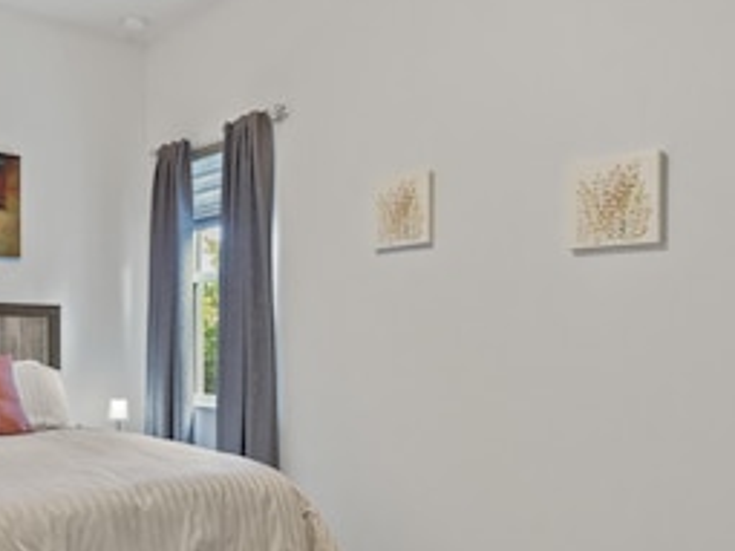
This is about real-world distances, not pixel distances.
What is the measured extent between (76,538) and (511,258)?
1820 mm

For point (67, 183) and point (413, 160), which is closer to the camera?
point (413, 160)

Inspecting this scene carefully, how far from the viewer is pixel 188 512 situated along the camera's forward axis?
222cm

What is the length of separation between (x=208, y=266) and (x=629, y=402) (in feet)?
8.15

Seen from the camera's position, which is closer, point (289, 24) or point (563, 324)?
point (563, 324)

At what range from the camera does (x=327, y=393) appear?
3.56m

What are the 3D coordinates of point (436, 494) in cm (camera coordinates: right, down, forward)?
(25, 88, 314)

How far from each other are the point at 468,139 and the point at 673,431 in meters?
1.28

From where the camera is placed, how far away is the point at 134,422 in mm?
4557

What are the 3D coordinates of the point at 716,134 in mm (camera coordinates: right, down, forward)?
(995, -401, 2578)

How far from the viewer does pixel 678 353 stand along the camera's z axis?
260 centimetres

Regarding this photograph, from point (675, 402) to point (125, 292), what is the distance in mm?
3169

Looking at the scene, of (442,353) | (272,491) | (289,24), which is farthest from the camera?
(289,24)

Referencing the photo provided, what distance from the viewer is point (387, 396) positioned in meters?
3.33

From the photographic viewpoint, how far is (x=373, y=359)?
3.40 metres

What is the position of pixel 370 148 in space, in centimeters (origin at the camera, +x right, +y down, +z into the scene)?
(-2, -53, 349)

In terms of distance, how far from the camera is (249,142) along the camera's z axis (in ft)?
12.9

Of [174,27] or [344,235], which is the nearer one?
[344,235]

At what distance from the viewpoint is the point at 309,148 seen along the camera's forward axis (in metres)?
3.74

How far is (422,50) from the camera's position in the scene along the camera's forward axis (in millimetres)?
3345

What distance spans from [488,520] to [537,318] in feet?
2.53

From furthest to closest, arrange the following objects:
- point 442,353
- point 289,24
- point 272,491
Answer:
point 289,24 > point 442,353 > point 272,491

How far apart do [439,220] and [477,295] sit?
13.9 inches
